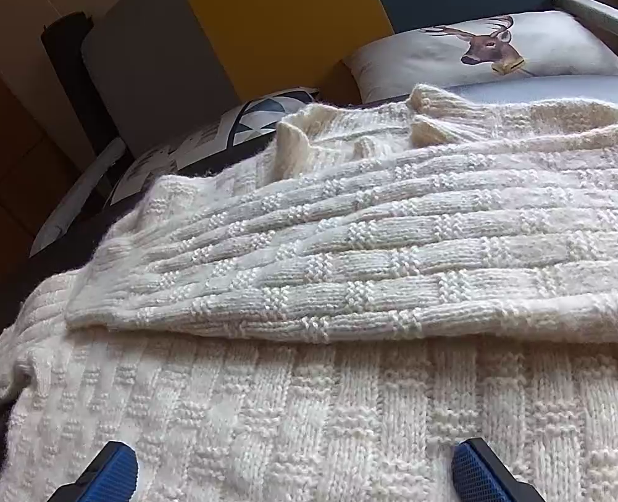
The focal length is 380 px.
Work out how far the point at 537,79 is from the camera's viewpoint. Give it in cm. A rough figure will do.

26 centimetres

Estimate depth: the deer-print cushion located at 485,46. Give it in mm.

504 millimetres

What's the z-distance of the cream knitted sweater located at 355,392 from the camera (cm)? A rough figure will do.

12 centimetres

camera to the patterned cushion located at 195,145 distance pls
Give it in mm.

701 millimetres

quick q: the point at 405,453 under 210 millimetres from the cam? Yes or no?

yes

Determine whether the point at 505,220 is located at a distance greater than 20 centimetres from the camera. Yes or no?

no

